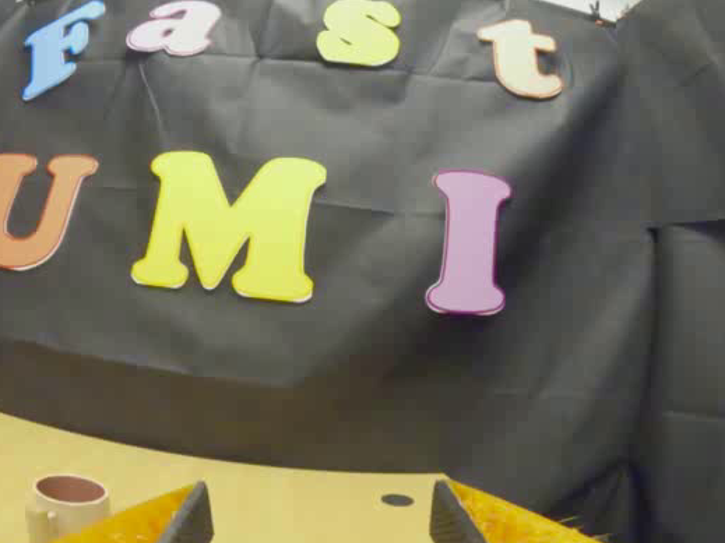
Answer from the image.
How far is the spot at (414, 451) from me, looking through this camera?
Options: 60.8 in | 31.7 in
31.7 in
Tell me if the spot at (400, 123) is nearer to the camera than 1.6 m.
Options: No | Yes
Yes
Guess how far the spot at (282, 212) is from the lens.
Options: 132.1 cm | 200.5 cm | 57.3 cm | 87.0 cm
87.0 cm
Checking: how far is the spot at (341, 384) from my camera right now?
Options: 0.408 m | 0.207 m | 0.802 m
0.802 m
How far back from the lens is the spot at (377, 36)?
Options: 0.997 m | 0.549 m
0.997 m
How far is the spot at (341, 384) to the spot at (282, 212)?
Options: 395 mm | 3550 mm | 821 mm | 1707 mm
395 mm
